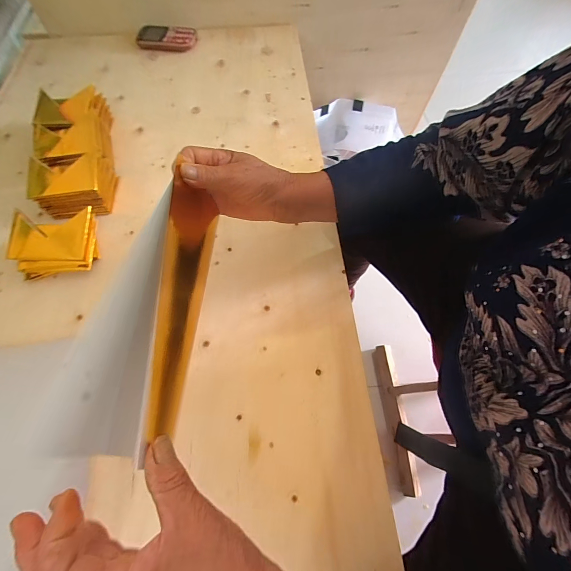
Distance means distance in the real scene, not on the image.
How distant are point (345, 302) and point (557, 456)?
24.3 cm

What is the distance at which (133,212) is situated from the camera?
459mm

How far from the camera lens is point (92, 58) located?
620 mm

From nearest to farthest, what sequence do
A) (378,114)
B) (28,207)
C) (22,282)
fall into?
1. (22,282)
2. (28,207)
3. (378,114)

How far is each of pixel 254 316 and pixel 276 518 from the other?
0.217 m

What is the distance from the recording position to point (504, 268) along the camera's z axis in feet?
0.828

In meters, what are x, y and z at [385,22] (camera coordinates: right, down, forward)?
(0.246, -0.655, 0.722)

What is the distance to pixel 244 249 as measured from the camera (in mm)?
439

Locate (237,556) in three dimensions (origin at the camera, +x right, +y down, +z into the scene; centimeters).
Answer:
(-2.9, 15.6, 17.8)

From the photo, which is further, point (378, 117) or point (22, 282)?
point (378, 117)

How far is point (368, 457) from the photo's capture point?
33.7cm

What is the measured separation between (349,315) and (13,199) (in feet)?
1.858

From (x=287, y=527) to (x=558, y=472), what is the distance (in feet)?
0.799

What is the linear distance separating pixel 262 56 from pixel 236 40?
0.241 feet

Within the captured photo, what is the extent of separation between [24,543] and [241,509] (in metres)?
0.200

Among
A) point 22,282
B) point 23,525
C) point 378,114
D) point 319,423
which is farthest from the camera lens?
point 378,114

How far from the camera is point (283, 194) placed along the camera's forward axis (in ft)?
1.016

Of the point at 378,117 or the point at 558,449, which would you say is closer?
the point at 558,449

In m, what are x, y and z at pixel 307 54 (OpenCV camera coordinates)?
(0.056, -0.609, 0.757)

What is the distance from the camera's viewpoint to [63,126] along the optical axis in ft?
1.518

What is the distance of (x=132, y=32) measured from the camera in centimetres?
69.6

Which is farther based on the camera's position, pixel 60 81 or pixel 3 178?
pixel 60 81

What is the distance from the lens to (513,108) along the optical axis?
0.255m
